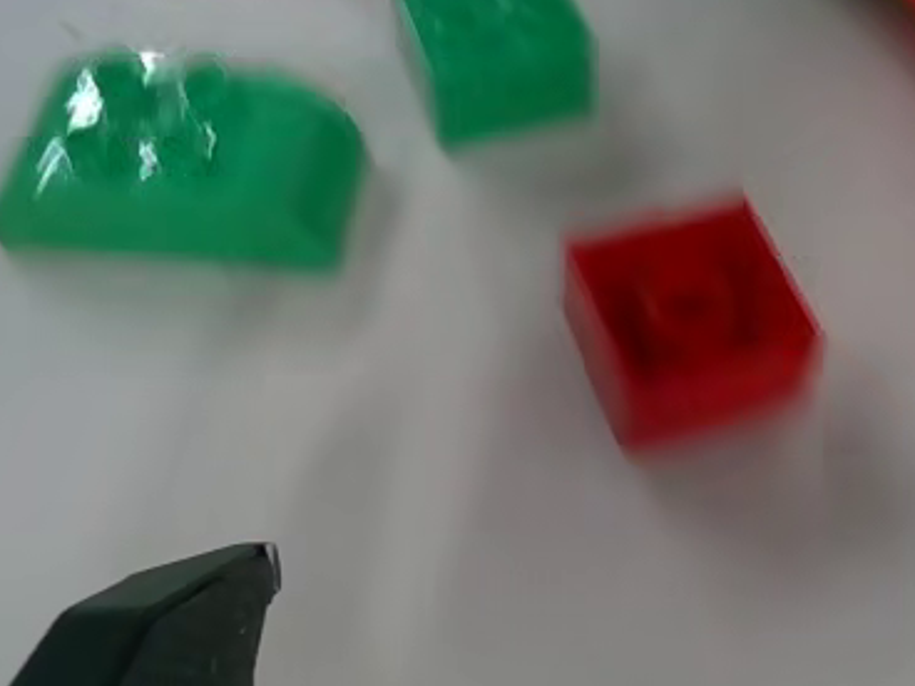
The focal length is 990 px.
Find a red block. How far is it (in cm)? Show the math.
Position in the image: (689, 316)
Endpoints: (582, 356), (797, 288)
Size in the image = sqrt((797 - 582)**2 + (356 - 288)**2) = 225 px
Real size ~ 3.7 cm
Distance = focal length * real size / size in the image = 990 * 3.7 / 225 = 16.3 cm
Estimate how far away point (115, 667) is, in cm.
6.9
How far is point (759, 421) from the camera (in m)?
0.17
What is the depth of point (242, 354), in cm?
17.4
